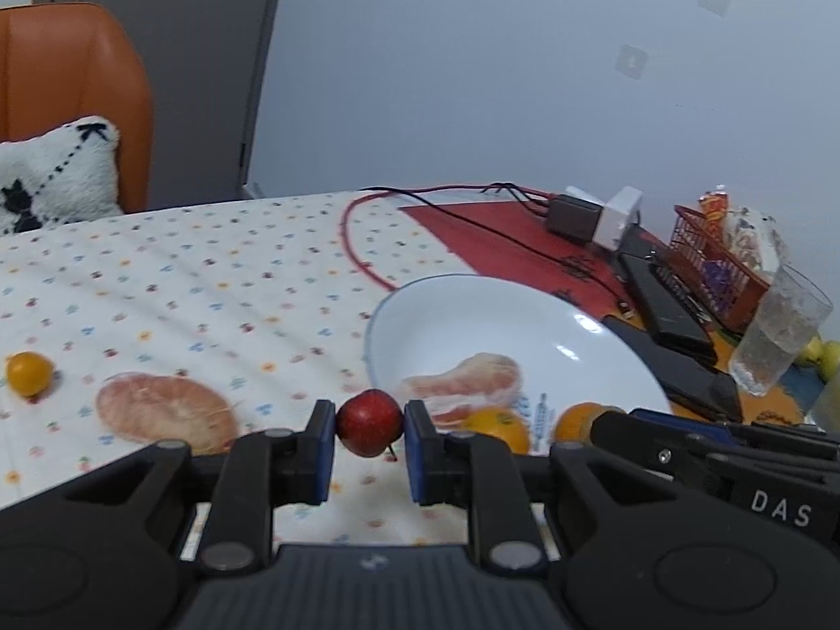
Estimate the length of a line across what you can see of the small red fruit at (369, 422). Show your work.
Actual span ≈ 2.0 cm
Edges: (345, 447), (393, 399)
Span in the image = √((393 - 345)² + (447 - 399)²) = 68 px
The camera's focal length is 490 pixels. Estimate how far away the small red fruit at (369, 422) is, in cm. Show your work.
Distance = focal length · actual span / span in the image = 490 · 2.0 / 68 = 14.4 cm
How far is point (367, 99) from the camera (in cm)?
128.2
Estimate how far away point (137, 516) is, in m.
0.064
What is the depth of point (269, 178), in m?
1.808
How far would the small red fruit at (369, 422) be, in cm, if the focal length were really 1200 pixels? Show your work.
Distance = focal length · actual span / span in the image = 1200 · 2.0 / 68 = 35.3 cm
